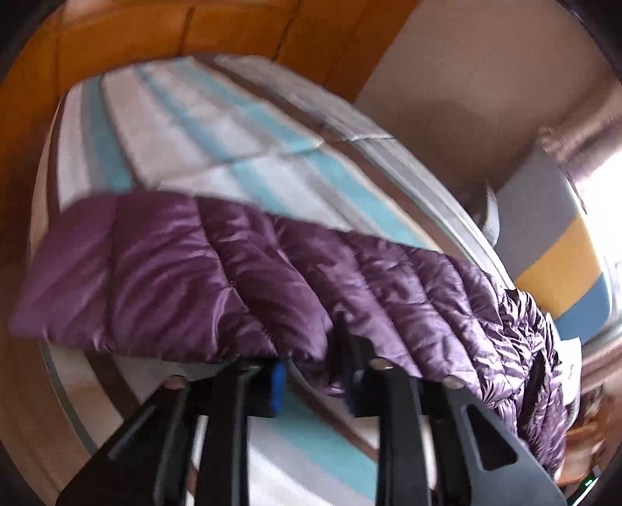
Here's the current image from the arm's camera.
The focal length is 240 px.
<question>Compute the depth of point [416, 167] in camera coordinates.
[1] 55.5 in
[2] 34.6 in
[3] 13.4 in
[4] 21.5 in</question>
<answer>3</answer>
<question>How much distance lies between point [398, 181] and point [177, 347], point to point?
[1] 11.5 in
[2] 23.0 in
[3] 5.7 in
[4] 2.9 in</question>
<answer>1</answer>
<question>Estimate how far from the lens point [254, 155] is.
[1] 4.4 in
[2] 8.0 in</question>
<answer>2</answer>
<question>Depth to point [398, 181], please.
[1] 11.1 in
[2] 20.6 in</question>
<answer>1</answer>
<question>If I'm looking through this camera, how far away is point [194, 127]?
[1] 2.2 in
[2] 4.2 in
[3] 7.7 in
[4] 1.2 in</question>
<answer>3</answer>
<question>Give me the depth of point [177, 347].
[1] 1.7 in
[2] 3.5 in</question>
<answer>2</answer>
<question>Give me the depth of point [174, 315].
[1] 3.7 in
[2] 2.0 in</question>
<answer>1</answer>
